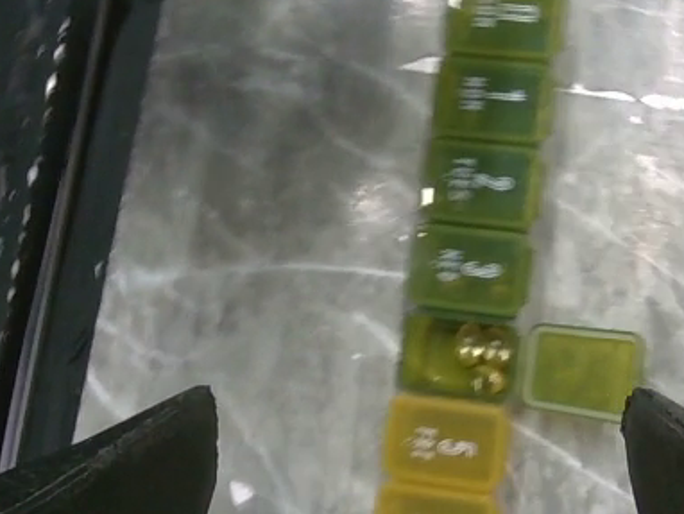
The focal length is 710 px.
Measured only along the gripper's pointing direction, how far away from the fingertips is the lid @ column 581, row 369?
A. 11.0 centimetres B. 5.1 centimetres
B

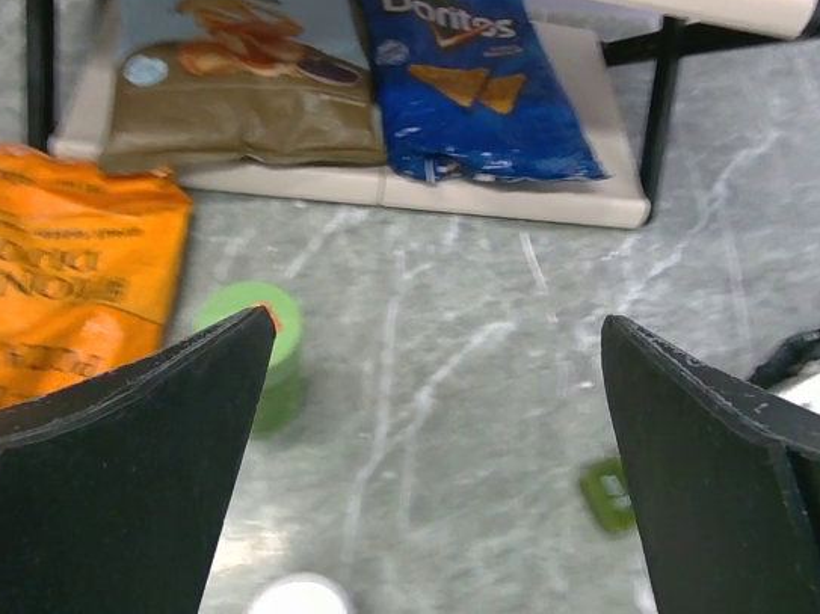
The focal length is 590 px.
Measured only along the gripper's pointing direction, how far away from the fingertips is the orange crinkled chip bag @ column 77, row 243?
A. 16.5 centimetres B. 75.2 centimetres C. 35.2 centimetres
A

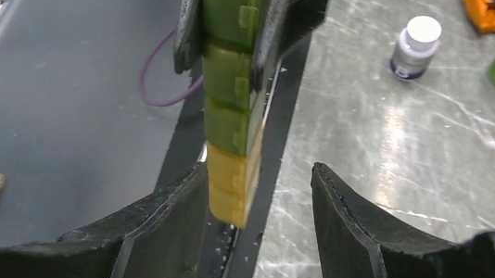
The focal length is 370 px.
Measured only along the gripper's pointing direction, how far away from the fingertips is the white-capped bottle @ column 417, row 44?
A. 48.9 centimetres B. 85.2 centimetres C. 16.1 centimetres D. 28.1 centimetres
D

